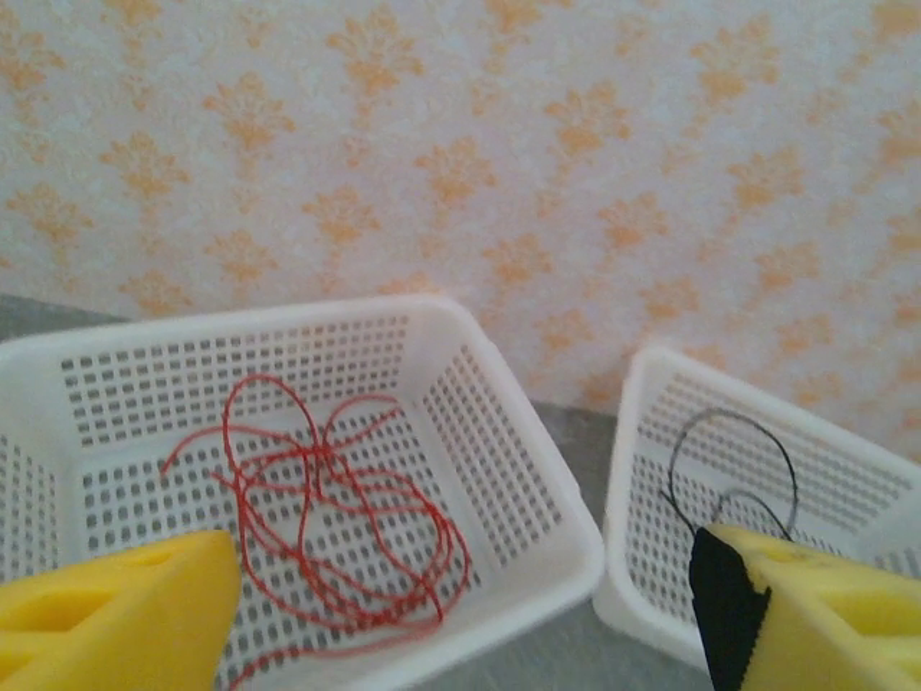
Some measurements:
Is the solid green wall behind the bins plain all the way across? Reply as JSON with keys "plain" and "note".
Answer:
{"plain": false, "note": "The backdrop isn't solid green; it's pale with an orange floral pattern."}
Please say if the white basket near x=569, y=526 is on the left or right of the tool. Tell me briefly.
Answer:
Looks like right.
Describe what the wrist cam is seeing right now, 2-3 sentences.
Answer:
Two white perforated plastic baskets sit side by side on a grey surface, the left one holding tangled red cords and the right one a dark cord. Behind them is a pale wall covering with an orange floral pattern. Yellow gripper fingers show at the lower left and lower right.
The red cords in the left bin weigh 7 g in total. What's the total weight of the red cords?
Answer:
The red cords weigh 7 g in total.
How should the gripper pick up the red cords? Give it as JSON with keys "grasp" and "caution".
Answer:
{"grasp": "Pinch a raised loop or the spot where the strands bunch together, then lift slowly", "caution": "Strands are tangled and could snag on the basket holes, so don't yank"}
